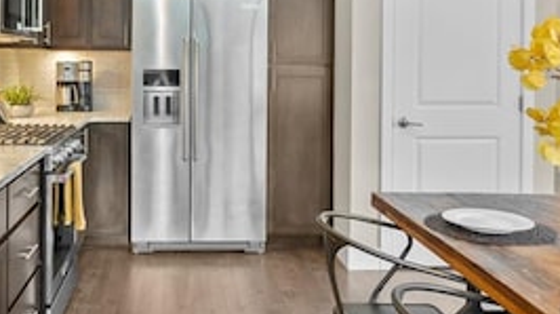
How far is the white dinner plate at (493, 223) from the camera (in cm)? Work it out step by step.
Edge pixels: (439, 215), (535, 226)
Real size ≈ 30.9 cm
Size in the image = √((535 − 439)² + (226 − 215)²) = 97 px
Focal length ≈ 630 px
Depth = focal length × real size ÷ size in the image = 630 × 30.9 ÷ 97 = 200.7 cm
